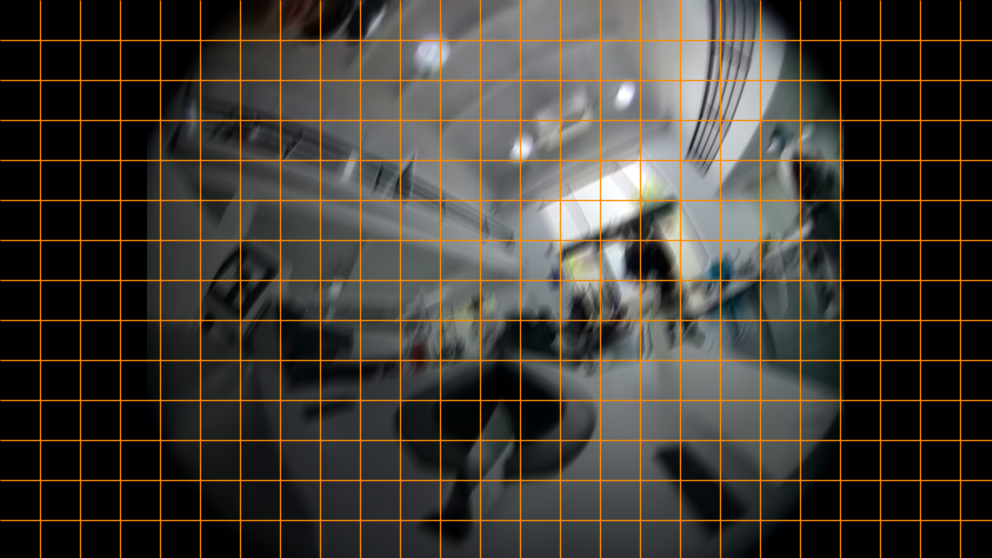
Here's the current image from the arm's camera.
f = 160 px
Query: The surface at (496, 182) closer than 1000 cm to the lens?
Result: Yes.
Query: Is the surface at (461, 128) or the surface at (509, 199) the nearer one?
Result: surface at (461, 128)
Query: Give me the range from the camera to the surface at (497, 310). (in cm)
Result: 472
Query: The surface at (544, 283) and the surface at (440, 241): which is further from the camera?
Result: surface at (544, 283)
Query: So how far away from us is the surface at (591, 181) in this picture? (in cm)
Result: 420
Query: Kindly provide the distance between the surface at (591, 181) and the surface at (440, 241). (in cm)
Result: 472
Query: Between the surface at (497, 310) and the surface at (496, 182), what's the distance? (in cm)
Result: 432
